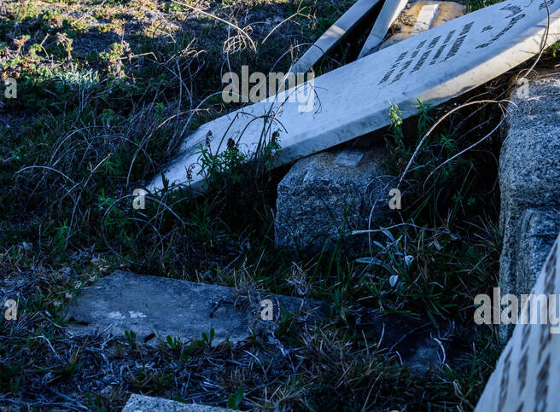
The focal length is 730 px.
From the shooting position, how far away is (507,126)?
3.64m

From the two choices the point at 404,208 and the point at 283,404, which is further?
the point at 404,208

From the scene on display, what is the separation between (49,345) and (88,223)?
1.36m

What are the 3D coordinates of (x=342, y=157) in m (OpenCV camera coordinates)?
(0.35, -0.27, 4.02)

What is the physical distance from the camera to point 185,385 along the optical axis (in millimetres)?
2766

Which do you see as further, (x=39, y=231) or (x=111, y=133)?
(x=111, y=133)

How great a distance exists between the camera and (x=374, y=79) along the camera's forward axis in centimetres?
451

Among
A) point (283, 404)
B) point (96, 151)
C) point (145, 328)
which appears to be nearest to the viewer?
point (283, 404)

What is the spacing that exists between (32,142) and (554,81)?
11.6 ft

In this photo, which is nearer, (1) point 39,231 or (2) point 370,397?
(2) point 370,397

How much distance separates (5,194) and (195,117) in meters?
1.67

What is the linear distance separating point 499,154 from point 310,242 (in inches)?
41.9

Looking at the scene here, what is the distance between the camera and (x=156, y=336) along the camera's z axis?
3.08m

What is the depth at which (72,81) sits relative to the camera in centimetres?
615

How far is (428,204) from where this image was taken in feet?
12.3

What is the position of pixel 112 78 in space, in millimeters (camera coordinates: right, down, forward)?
(-1459, -1113, 6233)

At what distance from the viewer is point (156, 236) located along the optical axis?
398 cm

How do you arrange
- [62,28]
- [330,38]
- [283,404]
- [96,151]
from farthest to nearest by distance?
[62,28] → [330,38] → [96,151] → [283,404]

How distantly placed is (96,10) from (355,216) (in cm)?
527

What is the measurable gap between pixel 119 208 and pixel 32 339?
4.68ft

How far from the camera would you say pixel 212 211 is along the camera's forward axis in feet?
13.8

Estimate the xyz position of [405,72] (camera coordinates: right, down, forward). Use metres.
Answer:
(0.75, -0.80, 4.28)

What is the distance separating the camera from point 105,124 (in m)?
5.17
